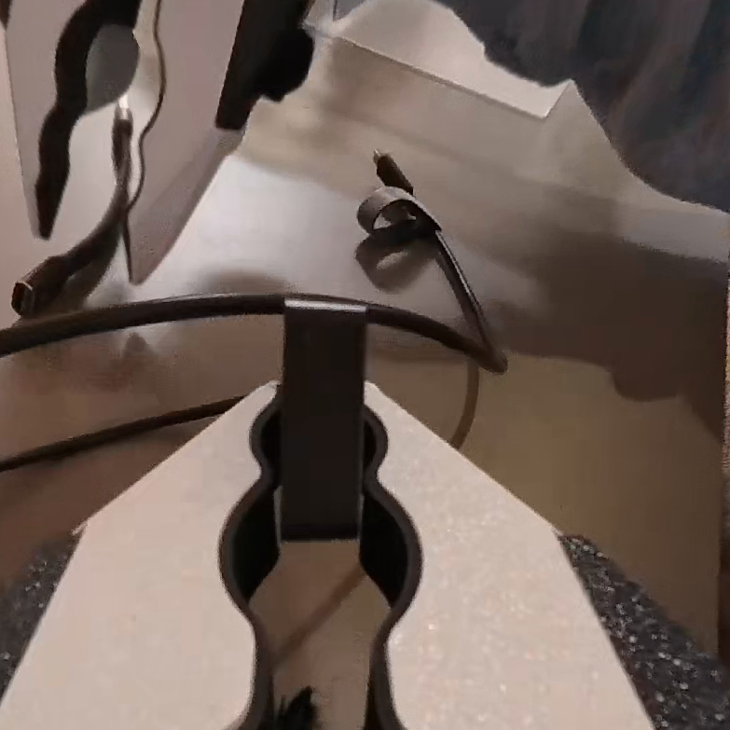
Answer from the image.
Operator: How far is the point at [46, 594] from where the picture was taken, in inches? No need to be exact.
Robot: 3 in.
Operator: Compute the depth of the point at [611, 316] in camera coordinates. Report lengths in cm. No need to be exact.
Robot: 33 cm.
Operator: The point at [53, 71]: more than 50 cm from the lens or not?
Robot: No.
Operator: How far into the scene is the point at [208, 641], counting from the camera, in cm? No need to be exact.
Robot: 8 cm.
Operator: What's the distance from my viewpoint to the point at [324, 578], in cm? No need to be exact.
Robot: 22 cm.
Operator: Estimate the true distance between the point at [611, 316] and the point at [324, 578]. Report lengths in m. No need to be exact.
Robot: 0.18 m.
